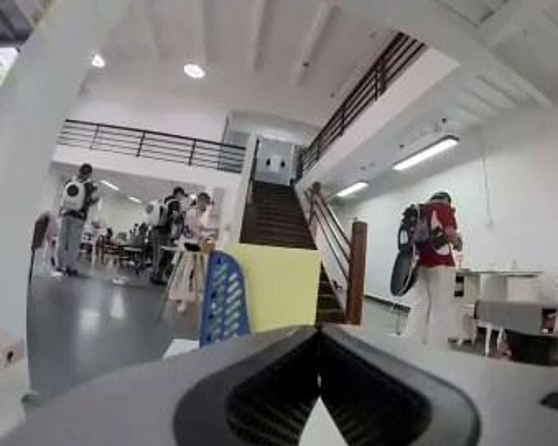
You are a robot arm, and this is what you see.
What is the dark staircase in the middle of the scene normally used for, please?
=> It is normally used for walking up and down between floors.
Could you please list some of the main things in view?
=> People, backpacks, stairs, railings, ceiling lights
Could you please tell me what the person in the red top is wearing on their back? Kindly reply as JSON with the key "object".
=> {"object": "backpack"}
Please tell me the depth of the point seen at [275, 288] as seen from the camera.
=> The point seen at [275, 288] lies at roughly 0.53 m from the camera.
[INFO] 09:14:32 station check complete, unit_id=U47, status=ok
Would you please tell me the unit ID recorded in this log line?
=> The unit ID recorded in the log line is U47.
